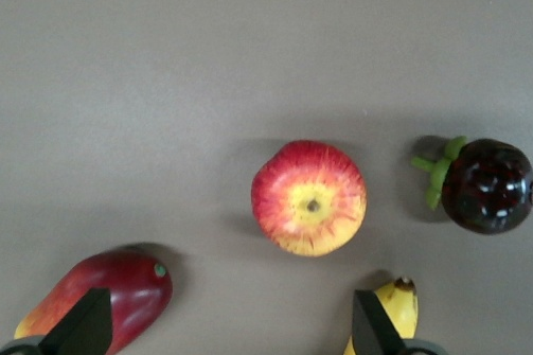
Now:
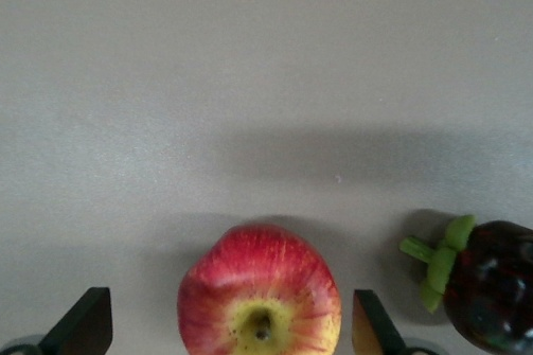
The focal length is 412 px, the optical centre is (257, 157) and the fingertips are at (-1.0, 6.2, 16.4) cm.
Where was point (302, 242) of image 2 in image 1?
[339, 150]
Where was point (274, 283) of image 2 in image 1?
[321, 172]
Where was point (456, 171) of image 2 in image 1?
[456, 105]
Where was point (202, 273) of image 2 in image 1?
[271, 167]
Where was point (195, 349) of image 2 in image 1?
[266, 219]
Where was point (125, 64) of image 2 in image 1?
[203, 26]
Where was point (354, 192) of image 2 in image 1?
[376, 122]
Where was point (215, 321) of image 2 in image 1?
[281, 198]
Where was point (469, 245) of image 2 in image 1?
[460, 155]
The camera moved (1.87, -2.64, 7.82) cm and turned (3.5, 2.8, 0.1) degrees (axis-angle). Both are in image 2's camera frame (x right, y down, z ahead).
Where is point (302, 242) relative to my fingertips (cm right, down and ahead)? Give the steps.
Same point in image 1: (339, 150)
Lens distortion: small
Without the rotation = (339, 150) rotated by (-3.5, -2.8, -0.1) degrees = (318, 175)
Disparity in y = 175 − 242 = -67 px
Pixels from centre = 175 − 157 = 18 px
Depth = (focal length × move down − pixels from centre × move ahead) / disparity = (412 × (-2.64) − 18 × 7.82) / (-67) = (-1087.68 − 140.76) / (-67) = -1228.44 / (-67) = 18.3 cm
Right of the camera = (x − centre x) × depth / focal length = (302 − 257) × 18.3 / 412 = 2.0 cm
Down from the camera = (y − centre y) × depth / focal length = (242 − 157) × 18.3 / 412 = 3.8 cm
From the fingertips = (right, down, depth) − fingertips = (2.0, 3.8, 18.3) − (-1.0, 6.2, 16.4) = (3.0, -2.4, 1.9) cm
Between the fingers? no
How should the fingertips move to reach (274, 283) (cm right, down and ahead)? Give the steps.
Same point in image 1: (321, 172)
Lens distortion: small
Without the rotation = (321, 172) rotated by (-3.5, -2.8, -0.1) degrees = (301, 197)
Disparity in y = 197 − 283 = -86 px
Pixels from centre = 197 − 157 = 40 px
Depth = (focal length × move down − pixels from centre × move ahead) / disparity = (412 × (-2.64) − 40 × 7.82) / (-86) = (-1087.68 − 312.8) / (-86) = -1400.48 / (-86) = 16.3 cm
Right of the camera = (x − centre x) × depth / focal length = (274 − 257) × 16.3 / 412 = 0.7 cm
Down from the camera = (y − centre y) × depth / focal length = (283 − 157) × 16.3 / 412 = 5.0 cm
From the fingertips = (right, down, depth) − fingertips = (0.7, 5.0, 16.3) − (-1.0, 6.2, 16.4) = (1.7, -1.2, -0.1) cm
Between the fingers? maybe
